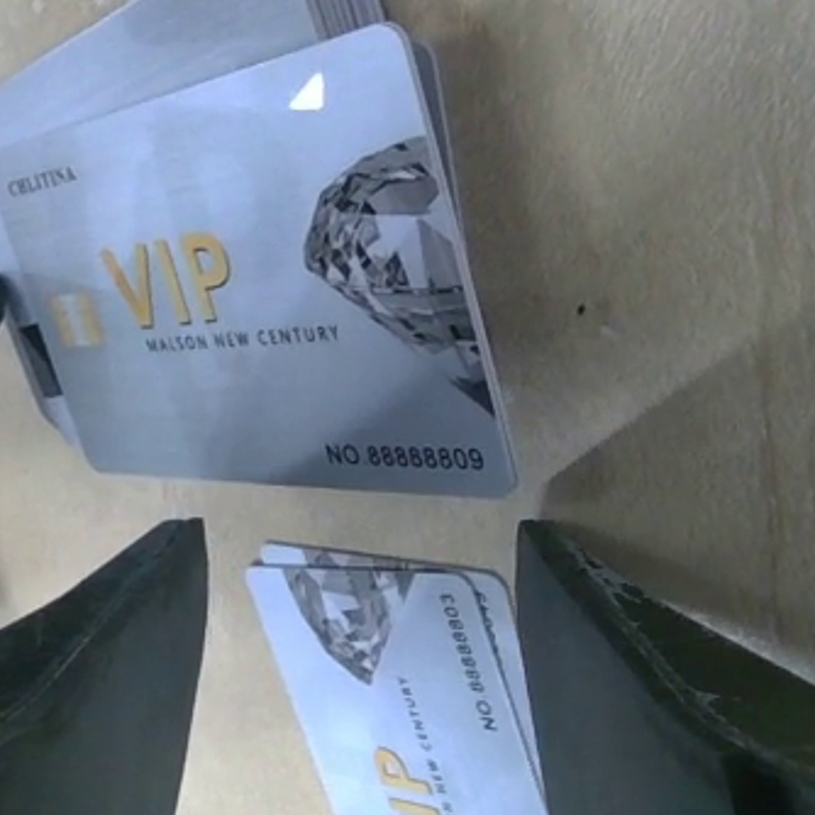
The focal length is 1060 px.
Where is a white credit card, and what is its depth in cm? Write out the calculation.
Position in the image: (233, 215)
Edge pixels: (191, 89), (318, 483)
Size in the image = sqrt((318 - 191)**2 + (483 - 89)**2) = 414 px
Actual size ~ 5.3 cm
Depth = focal length * actual size / size in the image = 1060 * 5.3 / 414 = 13.6 cm
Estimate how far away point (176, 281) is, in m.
0.144
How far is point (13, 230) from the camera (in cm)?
16.5
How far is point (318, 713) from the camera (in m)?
0.202
